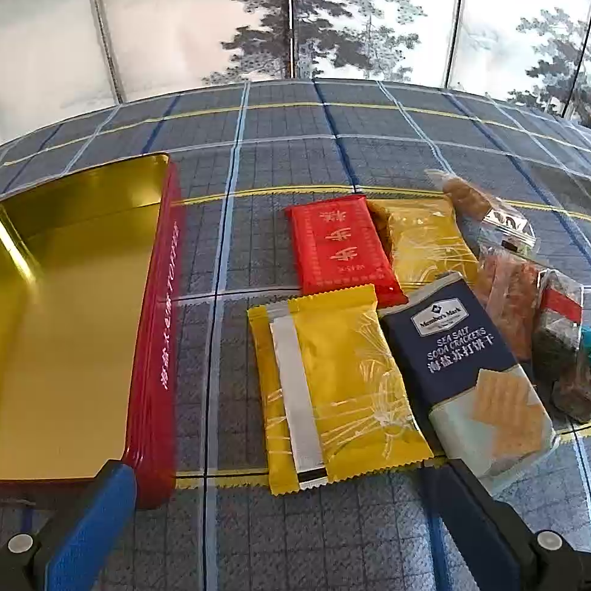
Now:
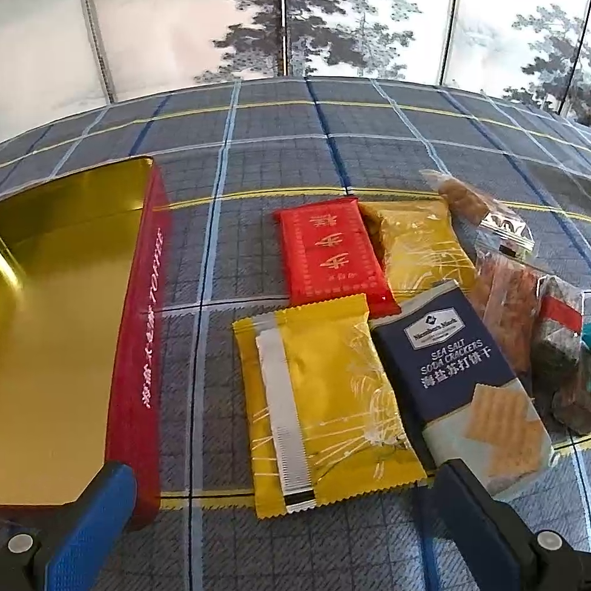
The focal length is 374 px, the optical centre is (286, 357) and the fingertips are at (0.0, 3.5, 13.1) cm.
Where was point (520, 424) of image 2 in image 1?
[522, 408]
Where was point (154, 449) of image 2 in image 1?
[171, 430]
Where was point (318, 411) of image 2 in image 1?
[329, 393]
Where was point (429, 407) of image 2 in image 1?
[435, 392]
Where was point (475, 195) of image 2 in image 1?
[478, 193]
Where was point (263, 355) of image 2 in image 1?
[276, 341]
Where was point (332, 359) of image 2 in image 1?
[342, 345]
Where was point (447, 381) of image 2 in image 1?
[452, 366]
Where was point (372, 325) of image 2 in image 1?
[381, 314]
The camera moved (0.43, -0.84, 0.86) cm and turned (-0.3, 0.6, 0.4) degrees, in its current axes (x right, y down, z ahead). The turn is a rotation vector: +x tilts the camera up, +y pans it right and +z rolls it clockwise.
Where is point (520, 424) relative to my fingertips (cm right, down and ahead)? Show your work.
Same point in image 1: (522, 408)
Lens distortion: too large to triangulate
Depth ≈ 14.4 cm
Right of the camera ≈ 10.7 cm
Down from the camera ≈ 3.1 cm
Offset = (right, down, depth) - fingertips = (10.7, 3.1, 14.4) - (0.0, 3.5, 13.1) = (10.7, -0.4, 1.3) cm
Would closing now pinch that exact spot? no
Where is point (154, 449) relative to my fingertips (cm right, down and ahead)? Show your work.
Same point in image 1: (171, 430)
Lens distortion: too large to triangulate
Depth ≈ 16.3 cm
Right of the camera ≈ -6.1 cm
Down from the camera ≈ 4.3 cm
Offset = (right, down, depth) - fingertips = (-6.1, 4.3, 16.3) - (0.0, 3.5, 13.1) = (-6.1, 0.8, 3.2) cm
Would closing now pinch that exact spot? no
